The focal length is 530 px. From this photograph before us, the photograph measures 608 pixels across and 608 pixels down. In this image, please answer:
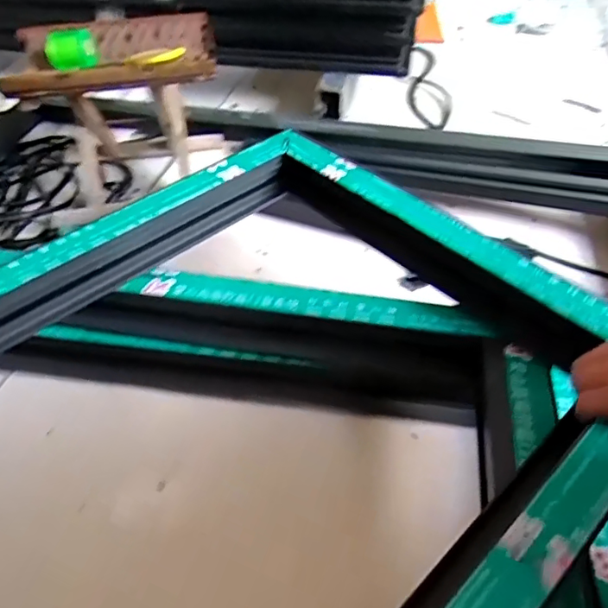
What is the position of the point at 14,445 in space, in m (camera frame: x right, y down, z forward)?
(-0.360, 0.174, 0.661)

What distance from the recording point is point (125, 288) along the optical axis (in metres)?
0.656

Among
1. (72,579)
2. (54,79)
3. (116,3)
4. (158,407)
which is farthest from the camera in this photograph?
(116,3)

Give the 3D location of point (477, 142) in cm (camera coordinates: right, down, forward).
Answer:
(33.4, -31.3, 102.0)

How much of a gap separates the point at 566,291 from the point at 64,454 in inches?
23.67

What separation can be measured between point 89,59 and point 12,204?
33.1cm

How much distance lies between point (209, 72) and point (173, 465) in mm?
578

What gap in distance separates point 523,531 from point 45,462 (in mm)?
529

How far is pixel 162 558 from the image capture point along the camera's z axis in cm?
60.9

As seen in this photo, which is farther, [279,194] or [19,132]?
[19,132]

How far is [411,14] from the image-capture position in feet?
3.361

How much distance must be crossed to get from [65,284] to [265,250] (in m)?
0.366

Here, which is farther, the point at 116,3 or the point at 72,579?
the point at 116,3

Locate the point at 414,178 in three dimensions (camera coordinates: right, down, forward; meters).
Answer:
(0.198, -0.227, 0.953)

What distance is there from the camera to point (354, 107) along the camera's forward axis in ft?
3.928

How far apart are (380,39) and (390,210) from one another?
63.2 centimetres

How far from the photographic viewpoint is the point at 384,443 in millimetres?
660

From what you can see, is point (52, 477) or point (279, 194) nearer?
point (52, 477)

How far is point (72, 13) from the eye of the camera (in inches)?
45.82

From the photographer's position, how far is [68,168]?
106.5 centimetres

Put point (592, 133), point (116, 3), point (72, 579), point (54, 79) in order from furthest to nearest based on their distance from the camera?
point (592, 133)
point (116, 3)
point (54, 79)
point (72, 579)

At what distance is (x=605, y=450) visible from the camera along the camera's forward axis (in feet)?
1.434

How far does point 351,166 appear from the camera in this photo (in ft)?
2.333
